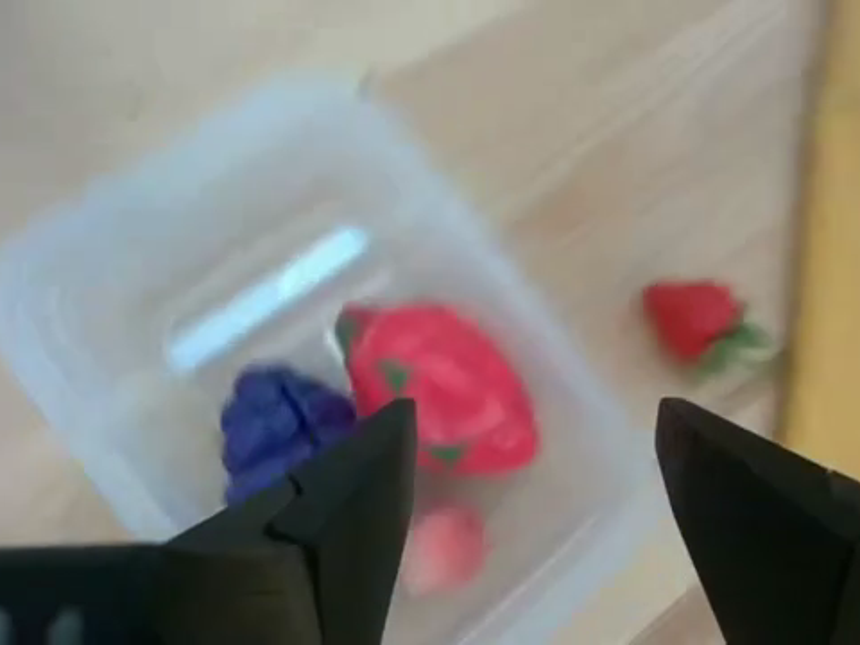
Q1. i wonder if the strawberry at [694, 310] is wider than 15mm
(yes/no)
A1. yes

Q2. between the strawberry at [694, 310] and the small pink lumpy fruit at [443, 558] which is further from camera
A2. the strawberry

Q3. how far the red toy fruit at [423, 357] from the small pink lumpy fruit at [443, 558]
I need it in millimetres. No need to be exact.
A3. approximately 65mm

